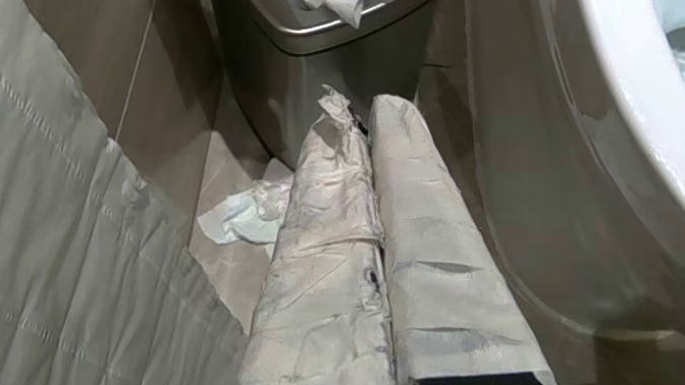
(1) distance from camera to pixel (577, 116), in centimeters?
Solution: It's roughly 42.5 cm from the lens.
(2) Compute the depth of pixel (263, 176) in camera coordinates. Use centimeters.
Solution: The depth is 77.8 cm.
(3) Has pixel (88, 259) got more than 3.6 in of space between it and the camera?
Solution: Yes
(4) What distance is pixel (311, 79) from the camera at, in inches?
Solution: Somewhere near 21.8 in.
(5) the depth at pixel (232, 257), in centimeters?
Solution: About 74.7 cm.
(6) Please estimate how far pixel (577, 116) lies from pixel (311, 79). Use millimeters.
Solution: About 219 mm, straight-line.
